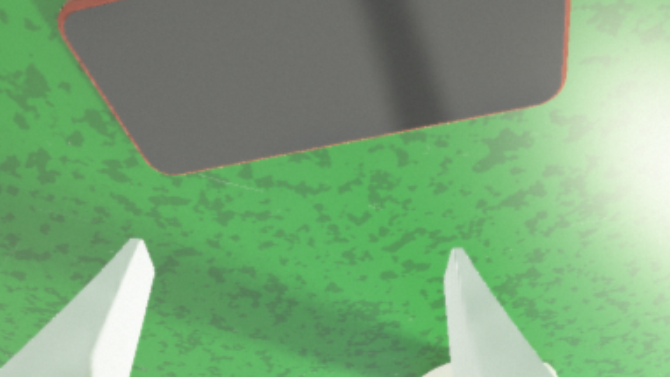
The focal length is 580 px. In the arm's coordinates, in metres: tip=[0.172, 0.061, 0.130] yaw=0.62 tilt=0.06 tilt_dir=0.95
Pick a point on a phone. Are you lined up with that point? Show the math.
Phone: at (337, 32)
Going straight down, the gripper lands at: (303, 80)
Offset right in the picture ≈ 0.010 m
Offset up in the picture ≈ 0.016 m
Picture right, in the arm's axes = (cos(yaw), sin(yaw)) = (cos(0.62), sin(0.62)) = (0.814, 0.581)
Picture up, in the arm's axes = (-sin(yaw), cos(yaw)) = (-0.581, 0.814)
Move = offset right × picture right + offset up × picture up = 0.010 × (0.814, 0.581) + 0.016 × (-0.581, 0.814) = (-0.001, 0.019) m
Target = tip + move = (0.172, 0.061) + (-0.001, 0.019) = (0.171, 0.080) m
Distance to move = √((-0.001)² + 0.019²) = 0.019 m
Lined up (within 0.02 m)? 0.019 < 0.02, so yes
